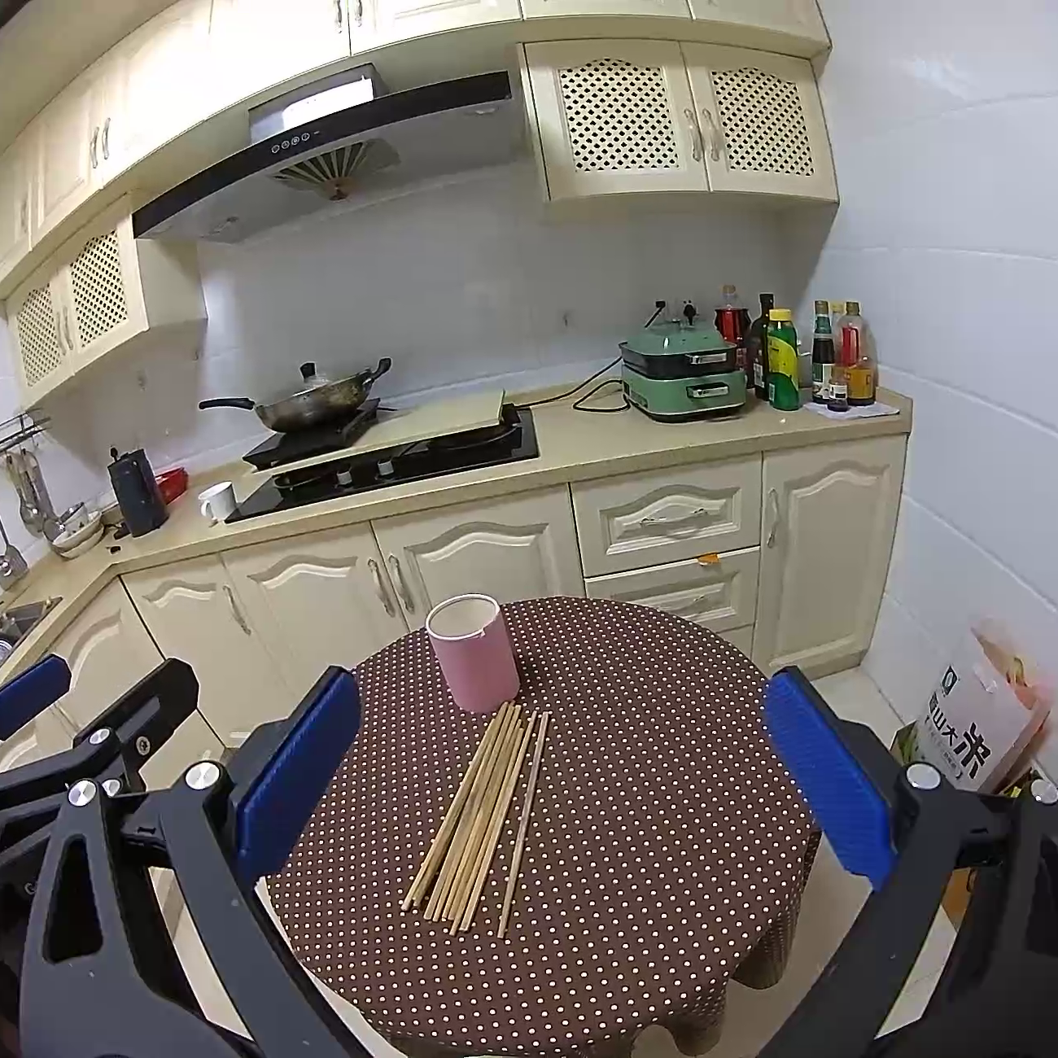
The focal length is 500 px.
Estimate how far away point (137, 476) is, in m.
1.00
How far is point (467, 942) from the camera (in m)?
0.29
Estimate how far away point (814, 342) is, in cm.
104.5
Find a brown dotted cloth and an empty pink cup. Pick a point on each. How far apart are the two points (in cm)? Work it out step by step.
Brown dotted cloth: at (645, 815), depth ≈ 38.2 cm
Empty pink cup: at (474, 652), depth ≈ 49.2 cm
Gap across the image ≈ 20.3 cm
Depth gap = 49.2 - 38.2 = 11.0 cm
Distance = √(gap across the image² + depth gap²) = √(20.3² + 11.0²) = 23.1 cm
